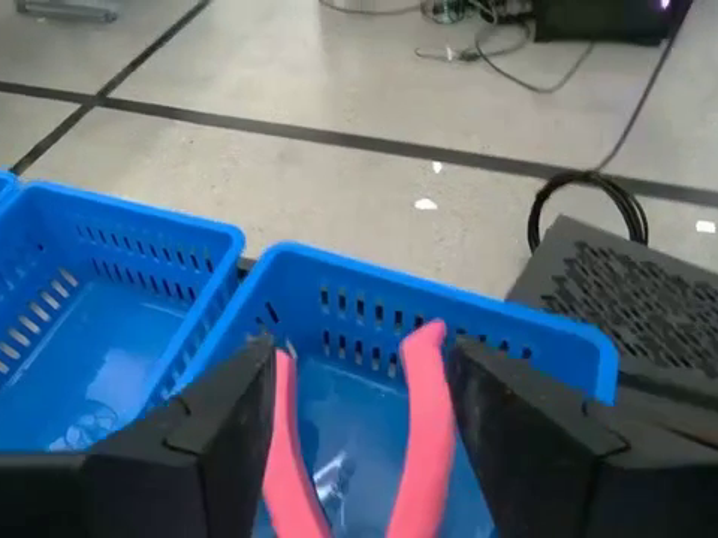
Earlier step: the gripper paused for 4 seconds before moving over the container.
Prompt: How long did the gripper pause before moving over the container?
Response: 4 seconds

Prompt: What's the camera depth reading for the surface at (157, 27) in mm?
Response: About 2255 mm

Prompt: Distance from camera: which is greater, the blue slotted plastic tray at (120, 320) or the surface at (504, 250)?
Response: The surface at (504, 250)

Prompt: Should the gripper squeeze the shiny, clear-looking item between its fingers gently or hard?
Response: Gently

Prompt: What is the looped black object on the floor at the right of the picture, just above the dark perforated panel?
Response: A coiled cable

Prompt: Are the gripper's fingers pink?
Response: Yes, they are pink

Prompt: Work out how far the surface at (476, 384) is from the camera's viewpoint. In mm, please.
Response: About 92 mm

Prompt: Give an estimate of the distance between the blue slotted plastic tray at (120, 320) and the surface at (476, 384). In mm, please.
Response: About 182 mm

